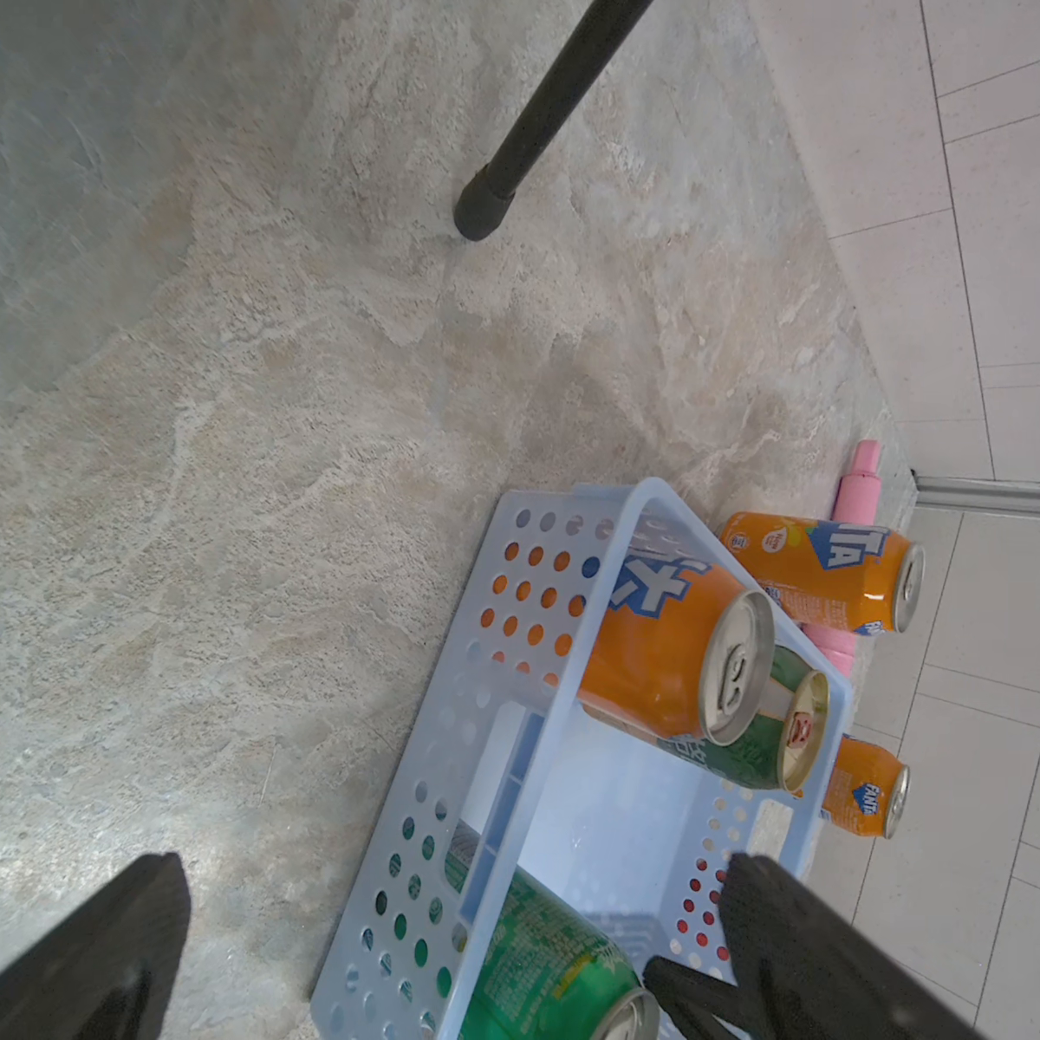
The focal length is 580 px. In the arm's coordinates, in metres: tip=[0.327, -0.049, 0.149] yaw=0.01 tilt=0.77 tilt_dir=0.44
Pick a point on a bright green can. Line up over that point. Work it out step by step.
Bright green can: pixel (559, 987)
Spot straight below the gripper: (190, 653)
Gap right in the picture ≈ 0.077 m
Gap up in the picture ≈ -0.101 m
Picture right, in the arm's axes = (cos(yaw), sin(yaw)) = (cos(0.01), sin(0.01)) = (1.000, 0.010)
Picture up, in the arm's axes = (-sin(yaw), cos(yaw)) = (-0.010, 1.000)
Move = gap right × picture right + gap up × picture up = 0.077 × (1.000, 0.010) + (-0.101) × (-0.010, 1.000) = (0.078, -0.100) m
Target = tip + move = (0.327, -0.049) + (0.078, -0.100) = (0.405, -0.149) m
Length of the move = √(0.078² + (-0.100)²) = 0.127 m
Lined up before moving (within 0.02 m)? 0.127 ≥ 0.02, so no
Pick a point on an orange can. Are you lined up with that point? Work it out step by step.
Orange can: pixel (841, 572)
Spot straight below the gripper: (190, 653)
Gap right in the picture ≈ 0.348 m
Gap up in the picture ≈ -0.011 m, after correcting for the viewing angle (in raw pixels, the point is above the landing spot)
Picture right, in the arm's axes = (cos(yaw), sin(yaw)) = (cos(0.01), sin(0.01)) = (1.000, 0.010)
Picture up, in the arm's axes = (-sin(yaw), cos(yaw)) = (-0.010, 1.000)
Move = gap right × picture right + gap up × picture up = 0.348 × (1.000, 0.010) + (-0.011) × (-0.010, 1.000) = (0.348, -0.008) m
Target = tip + move = (0.327, -0.049) + (0.348, -0.008) = (0.675, -0.057) m
Length of the move = √(0.348² + (-0.008)²) = 0.348 m
Lined up (within 0.02 m)? 0.348 ≥ 0.02, so no
